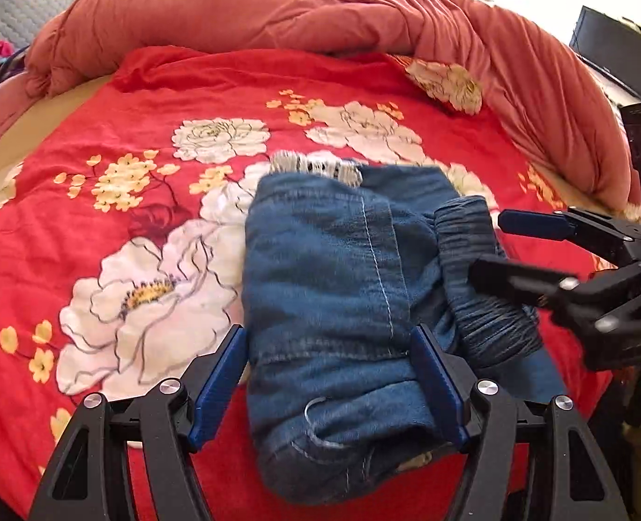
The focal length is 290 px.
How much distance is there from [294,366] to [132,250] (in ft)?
0.461

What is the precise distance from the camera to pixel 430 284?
0.422 feet

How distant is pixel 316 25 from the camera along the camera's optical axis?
0.410 metres

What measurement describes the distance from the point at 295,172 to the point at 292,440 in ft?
0.496

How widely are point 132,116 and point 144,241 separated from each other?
24.8 cm

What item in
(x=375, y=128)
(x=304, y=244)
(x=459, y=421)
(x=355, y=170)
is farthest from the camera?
(x=375, y=128)

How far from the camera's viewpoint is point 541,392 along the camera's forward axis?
115mm

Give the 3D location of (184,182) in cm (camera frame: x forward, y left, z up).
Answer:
(22.1, 11.7, 6.7)

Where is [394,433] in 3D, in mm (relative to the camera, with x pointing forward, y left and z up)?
(78, -24, -56)

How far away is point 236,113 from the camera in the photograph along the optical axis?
322 millimetres

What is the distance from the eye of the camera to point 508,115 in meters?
0.468

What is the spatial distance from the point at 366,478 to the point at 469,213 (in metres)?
0.130

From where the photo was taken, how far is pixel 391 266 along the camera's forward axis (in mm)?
129

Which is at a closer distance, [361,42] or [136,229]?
[136,229]

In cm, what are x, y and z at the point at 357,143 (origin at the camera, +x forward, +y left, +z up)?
(31.3, -4.2, 13.7)

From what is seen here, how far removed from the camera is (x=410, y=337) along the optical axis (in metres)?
0.109

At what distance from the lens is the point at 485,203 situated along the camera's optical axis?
0.441 feet

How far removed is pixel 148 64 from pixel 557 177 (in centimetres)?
86.7

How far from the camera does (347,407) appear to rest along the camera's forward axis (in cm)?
8.5

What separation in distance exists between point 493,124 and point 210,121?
538 millimetres

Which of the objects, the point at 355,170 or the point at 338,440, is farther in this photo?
the point at 355,170

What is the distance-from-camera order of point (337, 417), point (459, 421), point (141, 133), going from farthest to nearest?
point (141, 133)
point (337, 417)
point (459, 421)
